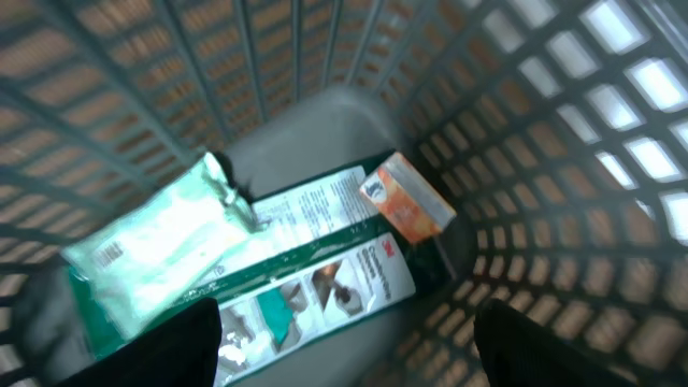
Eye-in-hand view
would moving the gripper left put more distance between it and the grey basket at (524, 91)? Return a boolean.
true
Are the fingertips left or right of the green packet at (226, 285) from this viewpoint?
right
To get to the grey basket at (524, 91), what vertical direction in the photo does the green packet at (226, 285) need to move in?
up
